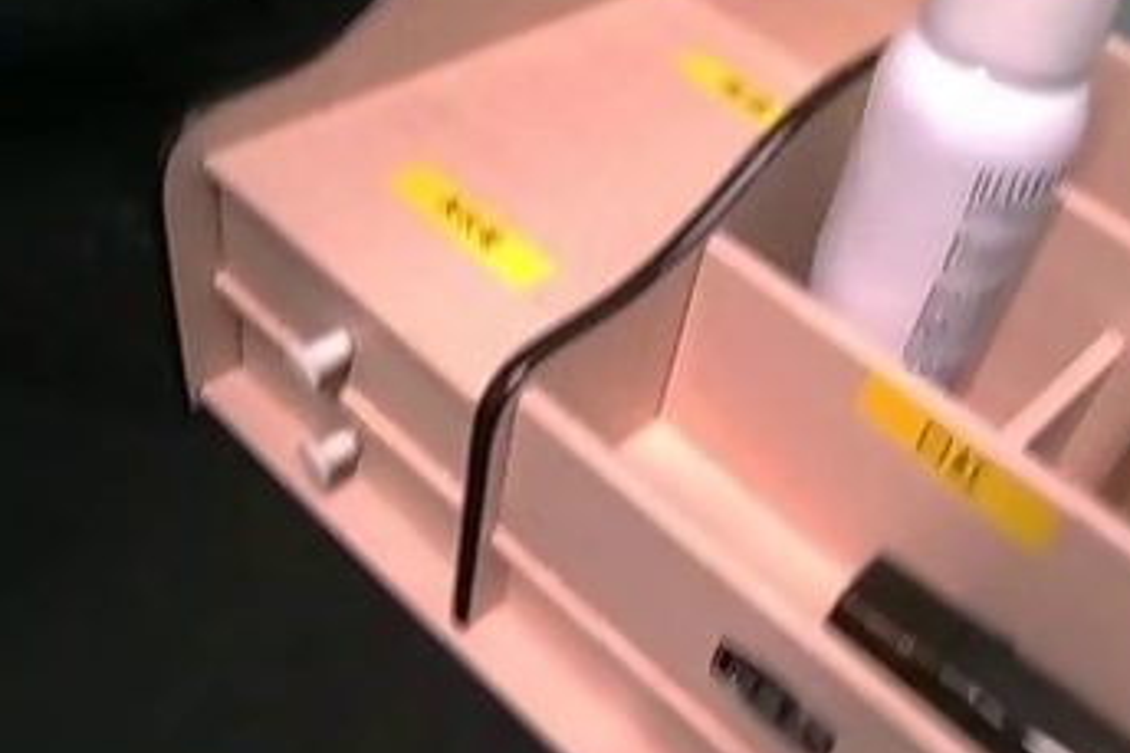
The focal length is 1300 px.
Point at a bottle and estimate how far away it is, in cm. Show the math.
Location: (970, 126)
Opposite edges: (876, 78), (1068, 157)
Apparent size = √((1068 − 876)² + (157 − 78)²) = 208 px
True size ≈ 4.1 cm
Distance = focal length × true size ÷ apparent size = 1300 × 4.1 ÷ 208 = 25.6 cm
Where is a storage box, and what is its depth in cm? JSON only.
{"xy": [491, 251], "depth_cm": 30.9}
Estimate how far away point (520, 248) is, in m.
0.312
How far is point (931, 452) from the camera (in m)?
0.273
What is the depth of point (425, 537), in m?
0.336
